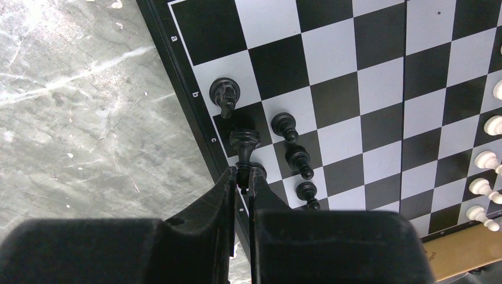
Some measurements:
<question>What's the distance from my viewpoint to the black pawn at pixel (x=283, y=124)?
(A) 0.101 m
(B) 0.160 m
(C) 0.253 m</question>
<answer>(B) 0.160 m</answer>
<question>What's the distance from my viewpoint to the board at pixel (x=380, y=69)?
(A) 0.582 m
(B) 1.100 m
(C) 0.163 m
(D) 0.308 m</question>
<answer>(C) 0.163 m</answer>
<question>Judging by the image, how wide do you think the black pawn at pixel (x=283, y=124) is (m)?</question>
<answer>0.014 m</answer>
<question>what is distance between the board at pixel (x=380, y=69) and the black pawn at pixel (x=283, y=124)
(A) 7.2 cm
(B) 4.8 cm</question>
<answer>(A) 7.2 cm</answer>
